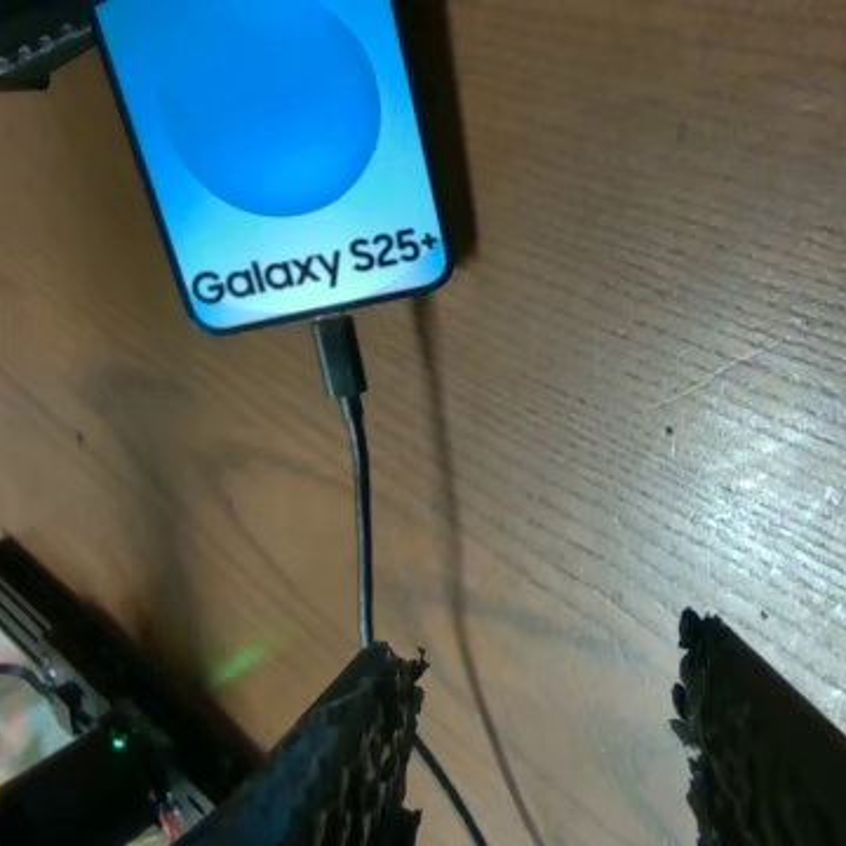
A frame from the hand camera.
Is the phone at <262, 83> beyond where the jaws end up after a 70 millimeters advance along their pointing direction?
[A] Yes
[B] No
A
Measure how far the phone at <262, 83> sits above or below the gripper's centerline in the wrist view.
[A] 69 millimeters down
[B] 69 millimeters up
B
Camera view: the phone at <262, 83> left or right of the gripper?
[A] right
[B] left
B
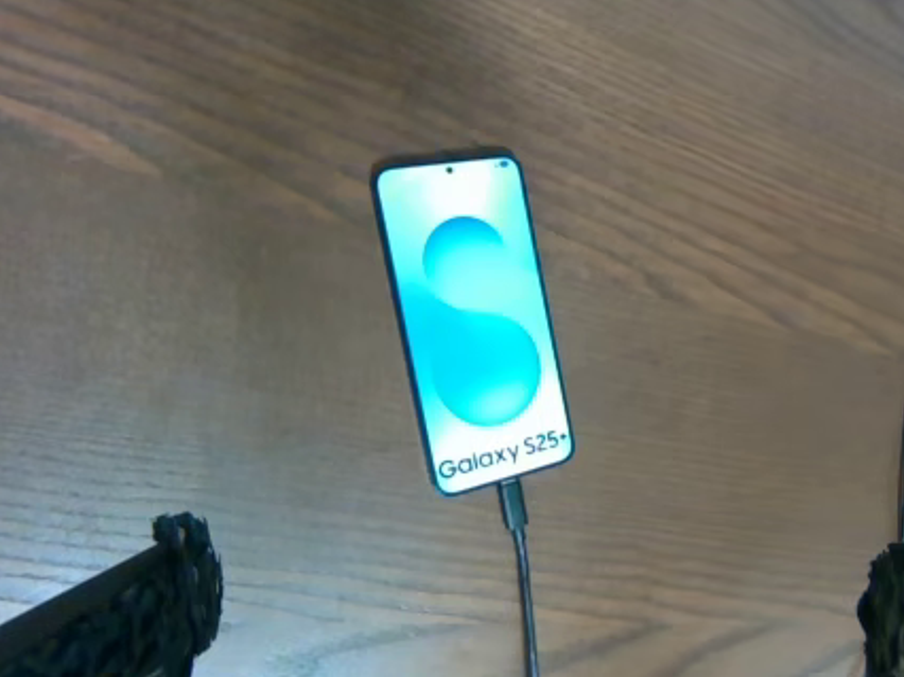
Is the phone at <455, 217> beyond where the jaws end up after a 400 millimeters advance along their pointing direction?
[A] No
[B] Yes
A
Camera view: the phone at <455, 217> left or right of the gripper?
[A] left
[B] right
A
